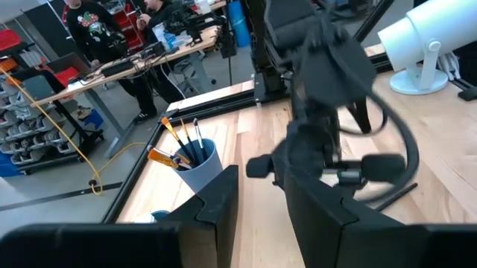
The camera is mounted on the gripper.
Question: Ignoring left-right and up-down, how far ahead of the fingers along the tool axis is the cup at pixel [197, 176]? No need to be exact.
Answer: 0.24 meters along the approach axis.

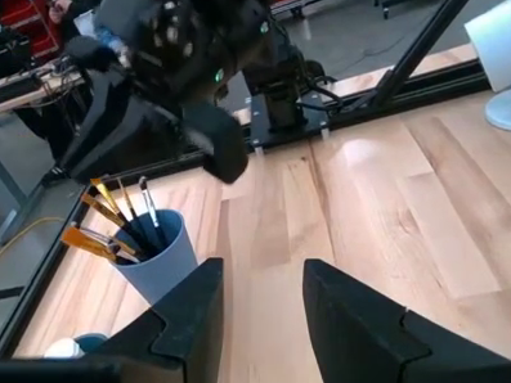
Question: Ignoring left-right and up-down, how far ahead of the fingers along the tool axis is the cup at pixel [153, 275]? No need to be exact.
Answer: 0.24 meters along the approach axis.

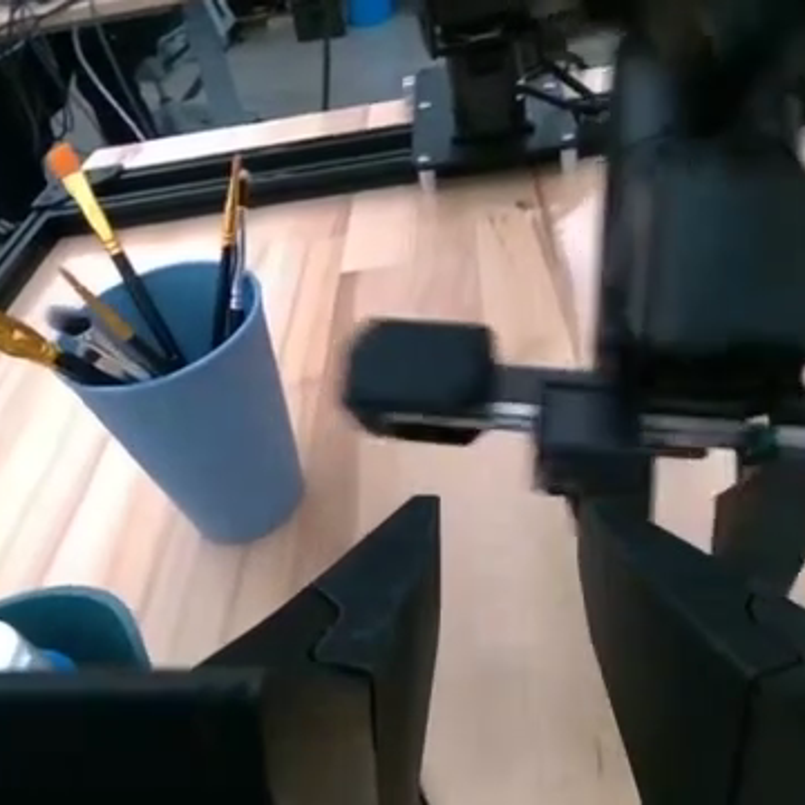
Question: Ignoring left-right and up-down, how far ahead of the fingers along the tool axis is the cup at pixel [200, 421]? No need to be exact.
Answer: 0.15 meters along the approach axis.

